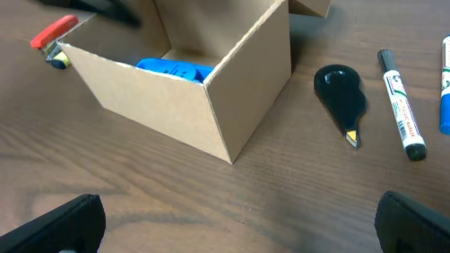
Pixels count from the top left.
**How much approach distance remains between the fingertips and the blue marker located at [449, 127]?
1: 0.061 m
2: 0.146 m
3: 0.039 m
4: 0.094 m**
2

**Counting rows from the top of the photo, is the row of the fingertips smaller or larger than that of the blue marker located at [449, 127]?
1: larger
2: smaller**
1

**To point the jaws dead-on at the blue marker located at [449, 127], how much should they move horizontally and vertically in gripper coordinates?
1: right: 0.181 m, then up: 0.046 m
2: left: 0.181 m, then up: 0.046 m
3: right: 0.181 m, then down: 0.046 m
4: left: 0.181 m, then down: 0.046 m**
3

